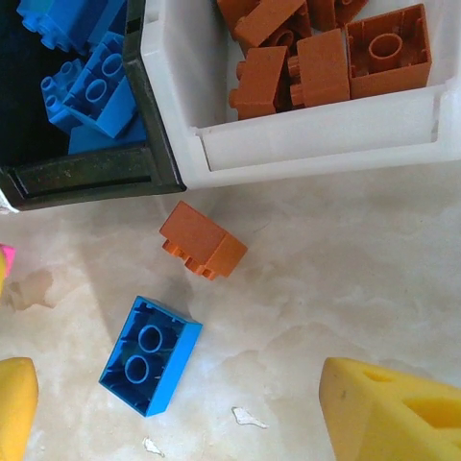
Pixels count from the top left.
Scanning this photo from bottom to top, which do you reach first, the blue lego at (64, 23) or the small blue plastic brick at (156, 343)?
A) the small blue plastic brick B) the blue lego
A) the small blue plastic brick

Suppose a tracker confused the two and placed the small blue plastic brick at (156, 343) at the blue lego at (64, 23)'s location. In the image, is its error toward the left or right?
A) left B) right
A) left

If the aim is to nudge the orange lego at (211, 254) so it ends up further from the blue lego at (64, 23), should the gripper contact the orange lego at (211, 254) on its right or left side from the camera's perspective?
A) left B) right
A) left

